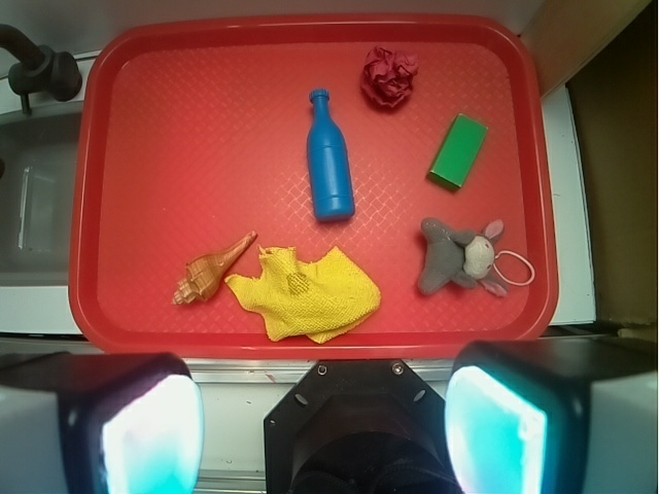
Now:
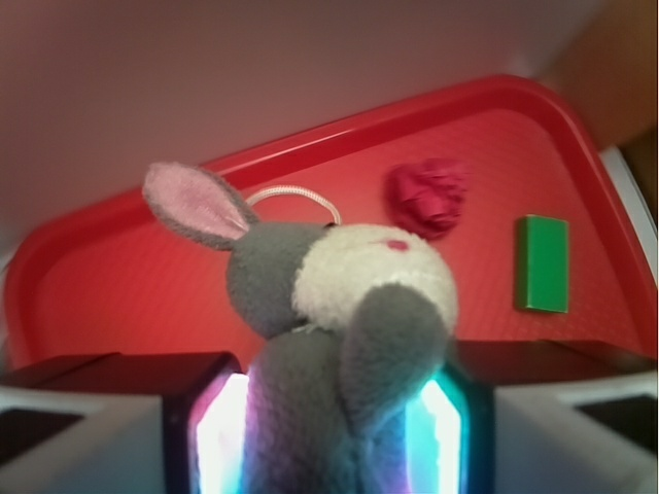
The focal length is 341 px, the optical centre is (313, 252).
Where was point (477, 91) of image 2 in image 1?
[455, 21]
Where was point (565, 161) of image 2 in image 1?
[512, 93]
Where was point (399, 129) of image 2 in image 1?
[387, 33]
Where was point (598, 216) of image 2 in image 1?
[522, 138]
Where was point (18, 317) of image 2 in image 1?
[99, 81]
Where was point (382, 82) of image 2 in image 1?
out of view
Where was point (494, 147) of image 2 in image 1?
[457, 67]
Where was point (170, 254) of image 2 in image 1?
[205, 71]
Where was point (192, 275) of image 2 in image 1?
[214, 87]
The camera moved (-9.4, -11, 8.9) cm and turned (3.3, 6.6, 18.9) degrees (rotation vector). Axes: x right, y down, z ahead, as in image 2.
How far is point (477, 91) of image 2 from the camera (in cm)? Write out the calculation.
In image 1: (455, 21)
Lens distortion: too large to triangulate
Estimated depth ≈ 23.5 cm
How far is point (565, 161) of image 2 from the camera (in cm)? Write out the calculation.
In image 1: (512, 93)
Lens distortion: too large to triangulate
Estimated depth ≈ 24.1 cm
